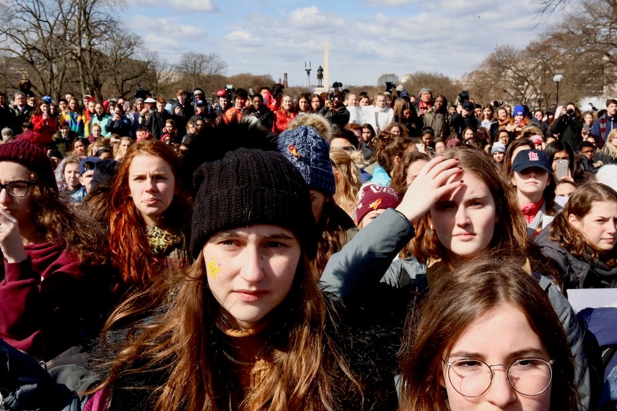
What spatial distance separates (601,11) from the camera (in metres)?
30.1

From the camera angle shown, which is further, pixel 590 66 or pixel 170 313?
pixel 590 66

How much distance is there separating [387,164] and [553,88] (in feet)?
156

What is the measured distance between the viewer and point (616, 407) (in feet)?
5.91

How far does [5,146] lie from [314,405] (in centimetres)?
219

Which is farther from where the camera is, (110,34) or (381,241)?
(110,34)

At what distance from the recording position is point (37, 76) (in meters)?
34.4

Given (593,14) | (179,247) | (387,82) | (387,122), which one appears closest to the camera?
(179,247)

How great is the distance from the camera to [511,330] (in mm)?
1620

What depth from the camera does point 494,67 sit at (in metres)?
57.9

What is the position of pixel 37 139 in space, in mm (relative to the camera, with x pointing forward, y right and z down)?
(7586, -3780, -925)

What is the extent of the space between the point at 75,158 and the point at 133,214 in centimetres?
441

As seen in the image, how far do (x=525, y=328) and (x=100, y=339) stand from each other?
137 cm

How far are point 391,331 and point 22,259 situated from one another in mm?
1628

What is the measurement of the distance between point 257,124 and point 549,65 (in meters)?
52.2

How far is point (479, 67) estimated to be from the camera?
61.3 meters

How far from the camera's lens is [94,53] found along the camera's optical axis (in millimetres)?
32656

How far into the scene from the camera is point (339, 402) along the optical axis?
165 centimetres

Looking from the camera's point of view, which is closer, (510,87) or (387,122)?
(387,122)

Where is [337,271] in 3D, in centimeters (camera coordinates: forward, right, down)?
(190, 10, 23)

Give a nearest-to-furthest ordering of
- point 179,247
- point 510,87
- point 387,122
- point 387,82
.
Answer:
point 179,247, point 387,122, point 387,82, point 510,87

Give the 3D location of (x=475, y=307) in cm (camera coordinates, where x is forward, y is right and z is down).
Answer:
(170, 52, 32)

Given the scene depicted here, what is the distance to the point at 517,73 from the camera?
55438 millimetres
